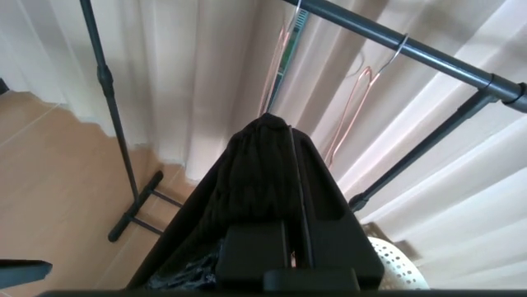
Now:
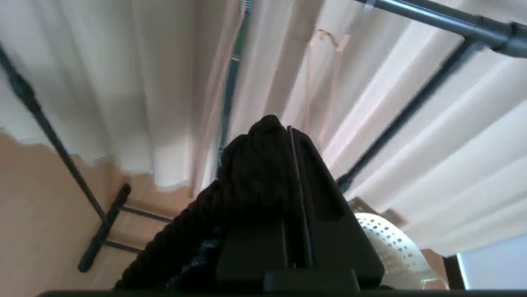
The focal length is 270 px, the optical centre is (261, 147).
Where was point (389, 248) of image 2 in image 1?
[397, 279]
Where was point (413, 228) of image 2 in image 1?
[425, 264]
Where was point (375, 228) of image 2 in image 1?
[386, 255]
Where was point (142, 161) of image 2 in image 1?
[178, 153]
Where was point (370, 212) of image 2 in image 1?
[384, 239]
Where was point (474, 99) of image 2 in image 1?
[500, 145]
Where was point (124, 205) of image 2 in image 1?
[155, 190]
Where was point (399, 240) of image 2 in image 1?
[409, 272]
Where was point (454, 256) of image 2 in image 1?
out of view
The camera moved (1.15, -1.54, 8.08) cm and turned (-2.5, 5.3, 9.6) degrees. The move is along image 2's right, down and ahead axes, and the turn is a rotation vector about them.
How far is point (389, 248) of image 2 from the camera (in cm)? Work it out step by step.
Match in image 1: (397, 279)
Lens distortion: small
With the camera's turn undone = (397, 279) rotated by (2.5, -5.3, -9.6) degrees = (383, 239)
Parallax in y = 239 - 248 = -9 px, too small to triangulate
Depth by eye ~ 121.9 cm
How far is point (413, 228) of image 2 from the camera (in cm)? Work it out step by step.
Match in image 1: (425, 264)
Lens distortion: small
With the camera's turn undone = (425, 264) rotated by (2.5, -5.3, -9.6) degrees = (405, 220)
Parallax in x = 405 - 413 = -8 px, too small to triangulate
Depth by eye ~ 129.5 cm
